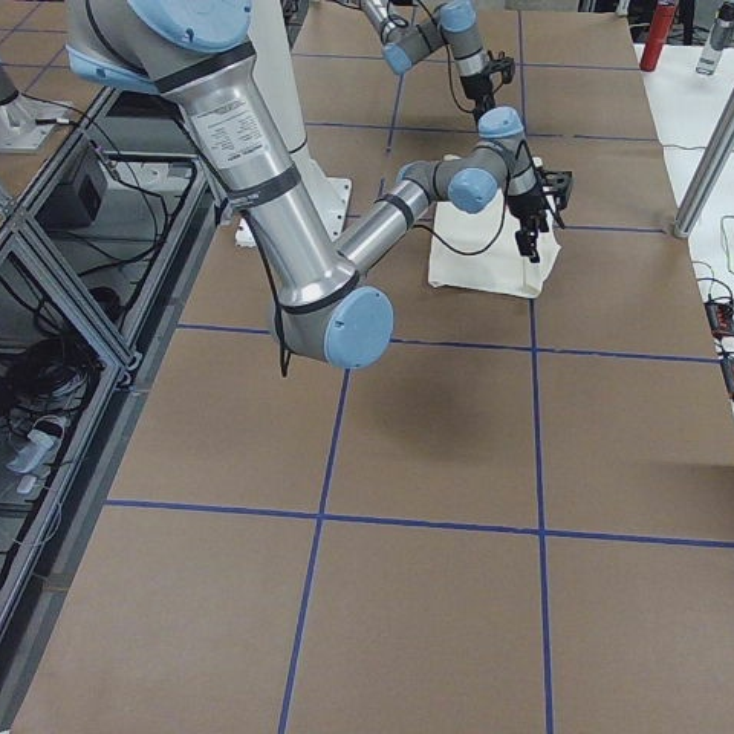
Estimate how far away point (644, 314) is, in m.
1.302
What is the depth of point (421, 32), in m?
1.385
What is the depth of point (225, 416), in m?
1.141
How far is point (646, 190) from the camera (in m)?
1.556
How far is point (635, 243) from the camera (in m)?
1.434
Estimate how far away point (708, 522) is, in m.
1.019
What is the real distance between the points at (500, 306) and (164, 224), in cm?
182.0
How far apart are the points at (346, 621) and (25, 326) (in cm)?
197.7
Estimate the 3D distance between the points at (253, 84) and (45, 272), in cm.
140.7
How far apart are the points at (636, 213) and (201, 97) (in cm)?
120.6
